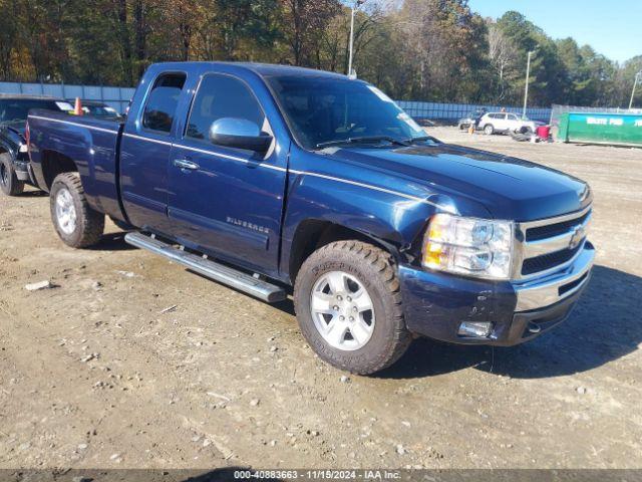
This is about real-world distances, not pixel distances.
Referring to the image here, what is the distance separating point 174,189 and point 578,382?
341cm

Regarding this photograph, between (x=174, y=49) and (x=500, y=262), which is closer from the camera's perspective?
(x=500, y=262)

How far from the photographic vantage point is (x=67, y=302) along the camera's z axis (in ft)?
15.5

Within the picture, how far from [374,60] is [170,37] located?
107 ft

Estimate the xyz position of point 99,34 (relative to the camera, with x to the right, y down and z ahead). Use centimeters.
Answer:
(-1393, -1298, 3441)

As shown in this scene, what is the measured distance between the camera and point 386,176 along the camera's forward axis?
335cm

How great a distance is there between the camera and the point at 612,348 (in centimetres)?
424

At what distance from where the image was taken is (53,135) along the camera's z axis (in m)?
6.01

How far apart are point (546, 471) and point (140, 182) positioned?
3897 mm

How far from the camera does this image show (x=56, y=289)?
501 cm

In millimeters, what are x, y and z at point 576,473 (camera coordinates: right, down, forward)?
(1302, 1185, 2787)

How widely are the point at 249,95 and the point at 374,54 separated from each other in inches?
2487

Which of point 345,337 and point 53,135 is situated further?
point 53,135

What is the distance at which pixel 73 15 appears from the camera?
33188mm

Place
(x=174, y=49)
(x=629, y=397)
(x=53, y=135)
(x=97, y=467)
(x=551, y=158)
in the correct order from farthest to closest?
(x=174, y=49) > (x=551, y=158) > (x=53, y=135) > (x=629, y=397) > (x=97, y=467)

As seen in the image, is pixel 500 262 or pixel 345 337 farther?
pixel 345 337

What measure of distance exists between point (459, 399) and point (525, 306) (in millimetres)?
740

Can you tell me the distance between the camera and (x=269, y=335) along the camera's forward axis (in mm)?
4203

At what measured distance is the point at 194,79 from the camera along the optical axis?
4.63 meters

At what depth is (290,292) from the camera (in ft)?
16.9

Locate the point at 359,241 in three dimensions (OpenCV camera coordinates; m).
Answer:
(0.25, 0.00, 3.57)

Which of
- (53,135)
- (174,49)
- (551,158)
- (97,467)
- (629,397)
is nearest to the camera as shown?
(97,467)

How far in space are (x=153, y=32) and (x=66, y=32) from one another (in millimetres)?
5594
